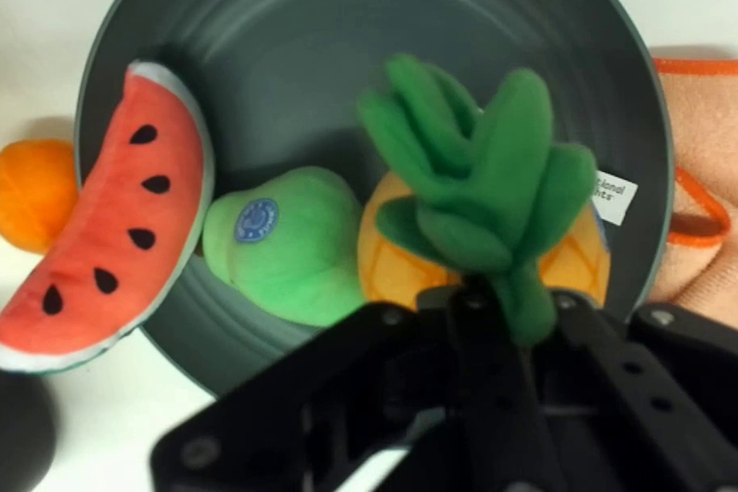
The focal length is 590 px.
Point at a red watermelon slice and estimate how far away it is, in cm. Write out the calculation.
Pixel: (119, 226)
Endpoints: (45, 371), (193, 98)
Span in pixels = sqrt((193 - 45)^2 + (371 - 98)^2) = 311 px
Real span: about 12.1 cm
Depth = focal length * real span / span in pixels = 590 * 12.1 / 311 = 23.0 cm
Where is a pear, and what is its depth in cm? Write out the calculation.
Pixel: (287, 250)
Endpoints: (280, 175), (284, 319)
Span in pixels = sqrt((284 - 280)^2 + (319 - 175)^2) = 144 px
Real span: about 6.0 cm
Depth = focal length * real span / span in pixels = 590 * 6.0 / 144 = 24.6 cm
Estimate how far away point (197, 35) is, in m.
0.249
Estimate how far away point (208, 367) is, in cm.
29.5
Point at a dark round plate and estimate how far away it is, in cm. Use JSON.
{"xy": [335, 58], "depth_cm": 25.4}
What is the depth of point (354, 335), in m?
0.114
